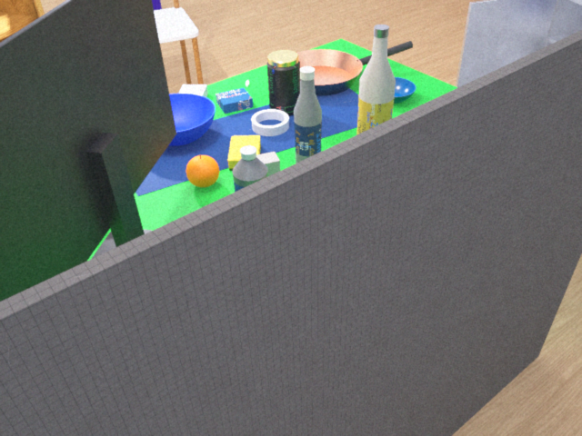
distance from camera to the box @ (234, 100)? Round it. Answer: around 146 cm
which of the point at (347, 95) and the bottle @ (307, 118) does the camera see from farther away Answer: the point at (347, 95)
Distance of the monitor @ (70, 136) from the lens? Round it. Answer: around 77 cm
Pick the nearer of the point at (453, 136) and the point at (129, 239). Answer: the point at (453, 136)
